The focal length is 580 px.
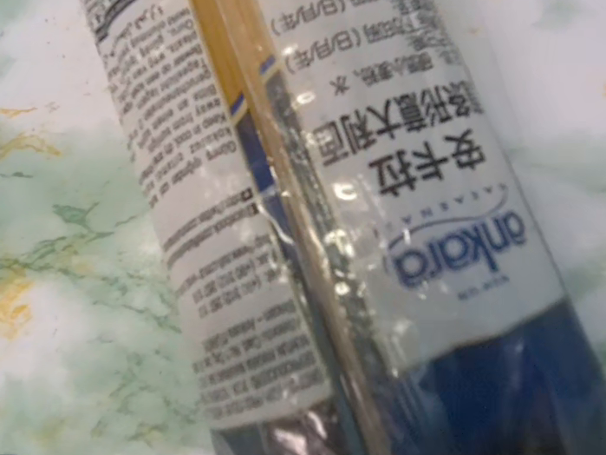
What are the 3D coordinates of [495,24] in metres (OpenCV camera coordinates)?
(0.043, -0.043, 0.129)

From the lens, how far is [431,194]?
0.104 metres

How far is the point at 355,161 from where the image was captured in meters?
0.106

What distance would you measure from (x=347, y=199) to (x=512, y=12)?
0.196 ft

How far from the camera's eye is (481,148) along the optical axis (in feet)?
0.361

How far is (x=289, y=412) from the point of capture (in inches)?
4.17

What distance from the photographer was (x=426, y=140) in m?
0.106

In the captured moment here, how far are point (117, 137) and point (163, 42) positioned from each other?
0.170 ft

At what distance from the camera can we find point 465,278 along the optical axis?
0.102 m

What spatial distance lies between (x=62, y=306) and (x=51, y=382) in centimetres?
2.0

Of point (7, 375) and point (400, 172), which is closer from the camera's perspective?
point (400, 172)

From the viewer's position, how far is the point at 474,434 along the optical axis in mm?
99

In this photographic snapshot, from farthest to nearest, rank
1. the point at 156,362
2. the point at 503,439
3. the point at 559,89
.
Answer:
the point at 156,362 > the point at 559,89 > the point at 503,439

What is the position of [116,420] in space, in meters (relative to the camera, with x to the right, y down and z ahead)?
(-0.049, 0.046, 0.156)

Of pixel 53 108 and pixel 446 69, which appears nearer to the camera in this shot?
pixel 446 69

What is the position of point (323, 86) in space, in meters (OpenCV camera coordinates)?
(0.004, -0.026, 0.108)

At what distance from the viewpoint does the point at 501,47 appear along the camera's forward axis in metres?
0.128

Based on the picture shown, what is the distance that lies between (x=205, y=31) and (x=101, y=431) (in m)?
0.104

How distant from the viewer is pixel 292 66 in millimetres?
110

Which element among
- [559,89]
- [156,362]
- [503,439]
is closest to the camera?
[503,439]

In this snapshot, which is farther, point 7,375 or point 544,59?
point 7,375

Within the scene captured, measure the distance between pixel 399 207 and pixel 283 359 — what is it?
32mm
